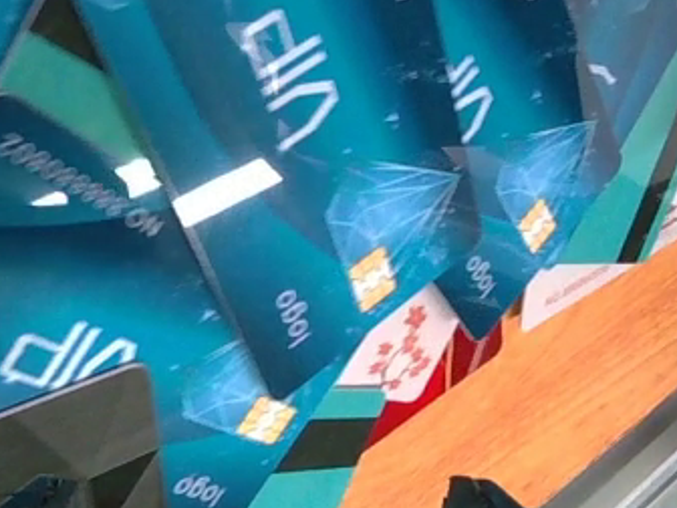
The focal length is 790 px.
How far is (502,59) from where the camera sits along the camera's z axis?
144mm

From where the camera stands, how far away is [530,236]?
0.172 m

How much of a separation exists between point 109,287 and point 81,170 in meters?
0.019

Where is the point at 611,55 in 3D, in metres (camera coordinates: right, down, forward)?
(0.056, -0.041, 0.169)

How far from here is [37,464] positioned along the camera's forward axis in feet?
0.382

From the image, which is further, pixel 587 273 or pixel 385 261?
pixel 587 273

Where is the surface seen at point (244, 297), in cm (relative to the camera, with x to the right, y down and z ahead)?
(-1.5, 0.7, 12.7)

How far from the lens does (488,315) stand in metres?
0.172

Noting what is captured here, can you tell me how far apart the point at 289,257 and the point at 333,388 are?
3.9 centimetres

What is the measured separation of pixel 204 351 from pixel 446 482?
105 millimetres

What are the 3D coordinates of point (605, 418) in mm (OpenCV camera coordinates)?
(83, 52, 259)

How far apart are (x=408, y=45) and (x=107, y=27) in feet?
0.169

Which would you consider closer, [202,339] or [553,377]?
[202,339]

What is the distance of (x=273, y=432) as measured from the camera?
148mm

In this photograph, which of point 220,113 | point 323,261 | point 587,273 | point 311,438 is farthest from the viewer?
point 587,273

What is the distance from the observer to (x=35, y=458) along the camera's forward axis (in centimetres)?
11.6

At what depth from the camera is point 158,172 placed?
0.357 feet

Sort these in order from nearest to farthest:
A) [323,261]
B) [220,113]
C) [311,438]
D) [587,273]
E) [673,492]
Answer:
[220,113] → [323,261] → [311,438] → [587,273] → [673,492]

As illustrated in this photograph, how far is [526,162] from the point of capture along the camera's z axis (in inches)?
6.35

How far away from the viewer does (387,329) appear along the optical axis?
0.163 meters

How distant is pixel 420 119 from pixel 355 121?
1.5cm

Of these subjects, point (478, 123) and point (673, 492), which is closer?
point (478, 123)

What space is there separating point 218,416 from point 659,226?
143 mm
